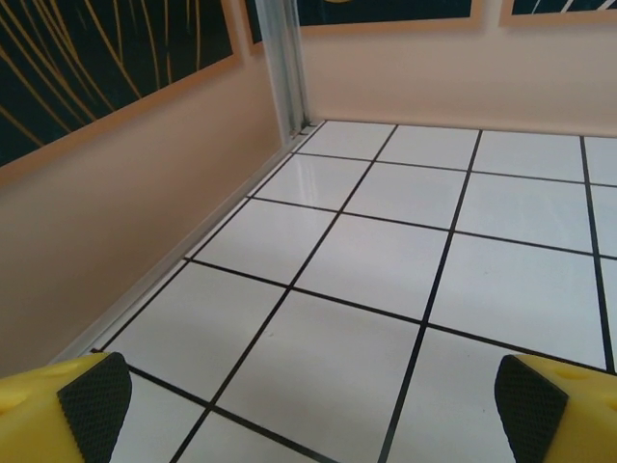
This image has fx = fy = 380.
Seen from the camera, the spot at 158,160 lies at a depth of 37.6 cm.
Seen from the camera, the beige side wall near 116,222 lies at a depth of 34.1 cm.
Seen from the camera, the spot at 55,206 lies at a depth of 29.5 cm.
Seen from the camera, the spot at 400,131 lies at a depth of 47.1 cm.
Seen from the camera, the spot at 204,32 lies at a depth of 40.9 cm.
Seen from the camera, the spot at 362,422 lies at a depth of 20.2 cm.
